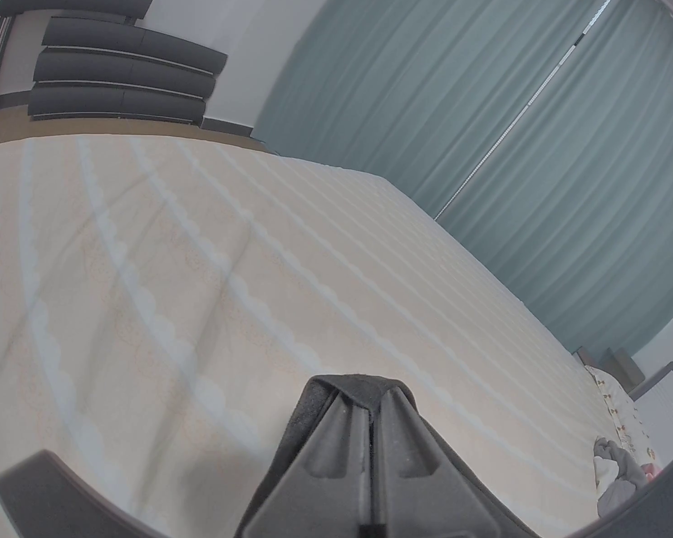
Which has the lower depth value, point [353, 193] or point [425, 69]? -> point [353, 193]
Which has the lower depth value, point [444, 372] or point [532, 128]? -> point [444, 372]
Which has the lower depth value, point [297, 311] or point [187, 96]? -> point [297, 311]
